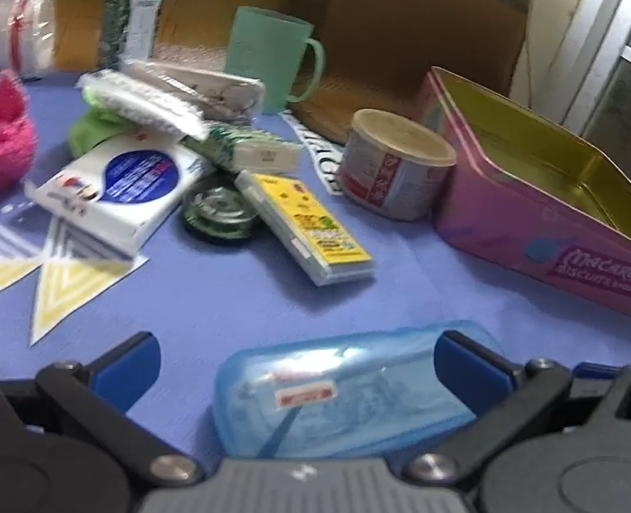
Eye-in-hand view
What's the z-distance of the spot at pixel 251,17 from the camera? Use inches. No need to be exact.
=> roughly 15 inches
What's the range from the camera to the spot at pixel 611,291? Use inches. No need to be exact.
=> roughly 12 inches
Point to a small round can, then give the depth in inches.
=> 393,165, 12 inches
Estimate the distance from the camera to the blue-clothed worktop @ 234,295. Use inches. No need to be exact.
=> roughly 9 inches
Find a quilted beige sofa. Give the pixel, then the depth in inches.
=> I can't find the quilted beige sofa in this picture.
